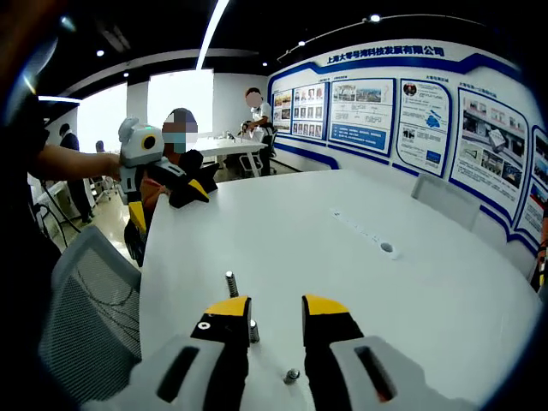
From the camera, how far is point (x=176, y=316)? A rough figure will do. 24 centimeters
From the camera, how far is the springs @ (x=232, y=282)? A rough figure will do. 28 centimeters
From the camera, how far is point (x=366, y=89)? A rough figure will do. 181 centimeters
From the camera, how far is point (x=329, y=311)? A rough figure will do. 8 centimeters
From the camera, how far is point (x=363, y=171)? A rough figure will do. 231 centimeters
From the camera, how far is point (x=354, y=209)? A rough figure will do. 63 centimeters
